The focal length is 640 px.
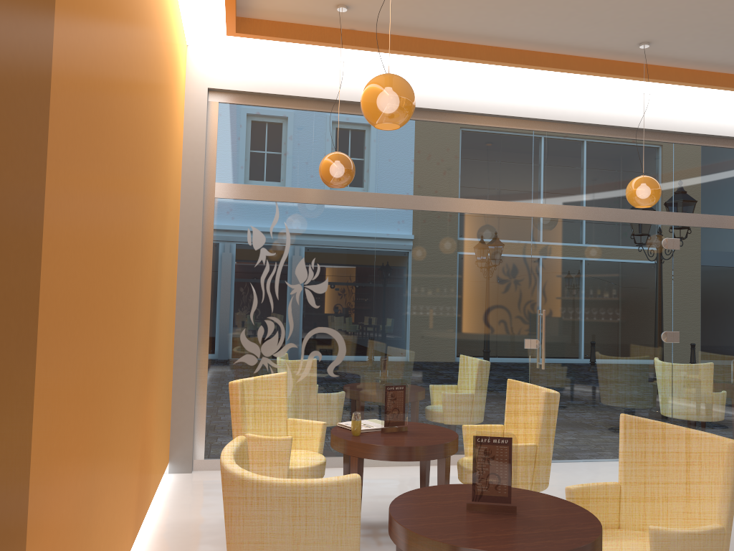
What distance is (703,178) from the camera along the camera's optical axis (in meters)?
6.96

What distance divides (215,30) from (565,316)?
4.35 metres

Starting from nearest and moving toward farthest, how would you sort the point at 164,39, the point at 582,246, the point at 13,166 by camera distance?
the point at 13,166 < the point at 164,39 < the point at 582,246

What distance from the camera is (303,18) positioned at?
18.0ft

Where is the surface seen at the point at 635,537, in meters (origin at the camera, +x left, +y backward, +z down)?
(-1.29, -3.04, 1.25)

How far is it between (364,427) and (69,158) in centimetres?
288

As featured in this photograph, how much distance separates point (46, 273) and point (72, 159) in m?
0.43

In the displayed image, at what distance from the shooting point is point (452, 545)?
2303mm

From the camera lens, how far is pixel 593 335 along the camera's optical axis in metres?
6.62

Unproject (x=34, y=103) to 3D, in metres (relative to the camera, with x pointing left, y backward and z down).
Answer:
(0.88, -1.68, -0.45)

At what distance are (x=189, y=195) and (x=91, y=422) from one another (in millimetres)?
3567

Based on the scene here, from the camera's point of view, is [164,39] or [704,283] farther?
[704,283]

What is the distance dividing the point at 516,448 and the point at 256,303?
12.1 ft

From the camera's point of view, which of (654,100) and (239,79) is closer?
(239,79)

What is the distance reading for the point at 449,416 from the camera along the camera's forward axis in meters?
6.27

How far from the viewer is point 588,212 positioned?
6654mm

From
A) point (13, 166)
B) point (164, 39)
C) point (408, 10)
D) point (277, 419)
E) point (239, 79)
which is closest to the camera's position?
point (13, 166)

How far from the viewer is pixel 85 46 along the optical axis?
7.18ft

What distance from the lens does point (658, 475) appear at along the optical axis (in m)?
3.15

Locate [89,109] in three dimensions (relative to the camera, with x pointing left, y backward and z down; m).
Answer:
(0.99, -2.27, -0.59)

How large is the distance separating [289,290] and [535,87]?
325cm

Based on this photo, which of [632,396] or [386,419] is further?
[632,396]

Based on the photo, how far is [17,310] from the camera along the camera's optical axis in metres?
1.61
